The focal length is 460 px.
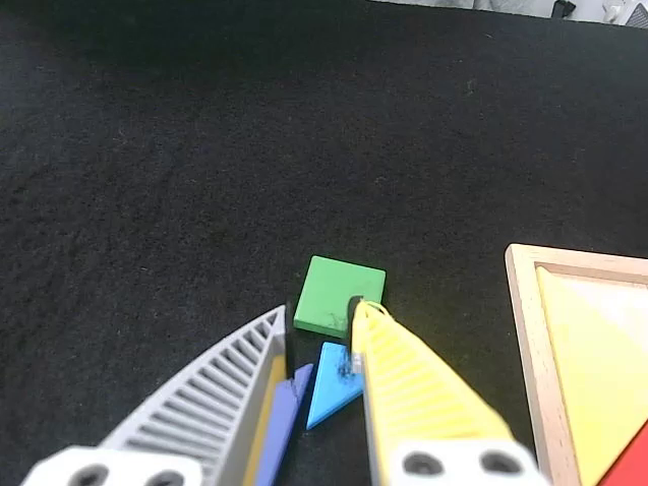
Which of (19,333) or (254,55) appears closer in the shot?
(19,333)

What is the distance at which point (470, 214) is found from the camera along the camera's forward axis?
24.6 centimetres

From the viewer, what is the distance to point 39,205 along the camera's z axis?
22.8cm

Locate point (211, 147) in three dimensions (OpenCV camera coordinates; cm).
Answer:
(-6.4, -5.4, 26.1)

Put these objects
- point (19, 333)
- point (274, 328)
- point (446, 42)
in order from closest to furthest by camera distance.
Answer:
point (274, 328)
point (19, 333)
point (446, 42)

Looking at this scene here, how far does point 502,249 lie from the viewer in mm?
234

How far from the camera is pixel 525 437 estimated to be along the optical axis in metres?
0.182

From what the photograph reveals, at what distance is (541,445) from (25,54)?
1.187 ft

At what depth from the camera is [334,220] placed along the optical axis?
0.237 metres

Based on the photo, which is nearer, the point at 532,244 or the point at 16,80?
the point at 532,244

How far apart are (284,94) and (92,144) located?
0.387 ft

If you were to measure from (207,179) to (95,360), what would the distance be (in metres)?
0.106

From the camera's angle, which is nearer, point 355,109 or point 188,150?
point 188,150

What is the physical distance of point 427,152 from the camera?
0.892 feet

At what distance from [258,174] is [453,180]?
108mm

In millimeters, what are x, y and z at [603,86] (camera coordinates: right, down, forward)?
(191, -107, 320)

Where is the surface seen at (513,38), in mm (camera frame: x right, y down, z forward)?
(142, -154, 350)

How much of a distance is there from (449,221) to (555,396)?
0.095 meters

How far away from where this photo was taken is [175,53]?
311 millimetres

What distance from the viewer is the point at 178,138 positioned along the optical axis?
0.863 ft

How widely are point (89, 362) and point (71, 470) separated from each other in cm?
12.7

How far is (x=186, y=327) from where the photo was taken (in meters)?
0.197

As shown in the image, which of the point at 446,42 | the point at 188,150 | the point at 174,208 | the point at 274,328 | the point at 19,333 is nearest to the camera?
the point at 274,328
